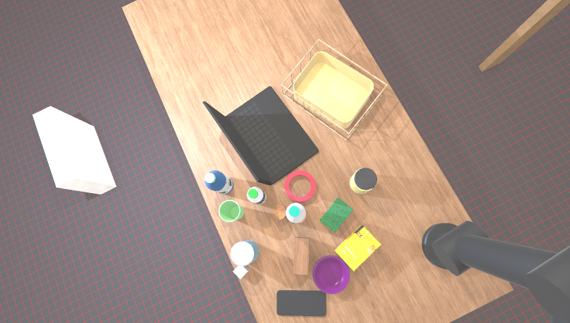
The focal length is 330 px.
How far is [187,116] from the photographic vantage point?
1.24 metres

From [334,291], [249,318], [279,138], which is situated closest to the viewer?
[334,291]

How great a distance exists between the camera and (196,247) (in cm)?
204.3

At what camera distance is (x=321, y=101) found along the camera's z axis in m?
1.21

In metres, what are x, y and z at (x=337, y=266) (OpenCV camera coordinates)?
(0.173, 0.346, 1.095)

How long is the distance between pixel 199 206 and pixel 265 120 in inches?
42.88

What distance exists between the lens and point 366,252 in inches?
40.98

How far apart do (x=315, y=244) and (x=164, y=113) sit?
1.56m

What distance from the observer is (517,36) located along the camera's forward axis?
5.737ft

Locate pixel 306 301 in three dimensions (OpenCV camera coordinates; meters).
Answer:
(0.069, 0.451, 1.078)

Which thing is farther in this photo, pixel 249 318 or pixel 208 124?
pixel 249 318

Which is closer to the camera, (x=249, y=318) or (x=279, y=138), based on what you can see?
(x=279, y=138)

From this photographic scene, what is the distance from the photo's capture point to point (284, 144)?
3.871 feet

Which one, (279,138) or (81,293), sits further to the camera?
(81,293)

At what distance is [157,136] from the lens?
86.72 inches

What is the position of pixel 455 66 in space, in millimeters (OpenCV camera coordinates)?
(1096, -607, 2143)

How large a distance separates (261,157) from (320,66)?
1.322ft

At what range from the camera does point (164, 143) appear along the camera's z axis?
218.9 centimetres

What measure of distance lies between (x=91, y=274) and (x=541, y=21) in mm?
2841

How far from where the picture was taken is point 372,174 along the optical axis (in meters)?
1.03

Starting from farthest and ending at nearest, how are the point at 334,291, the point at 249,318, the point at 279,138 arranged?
the point at 249,318
the point at 279,138
the point at 334,291

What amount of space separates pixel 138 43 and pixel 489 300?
1.54 m

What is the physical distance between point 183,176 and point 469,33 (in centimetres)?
207.6
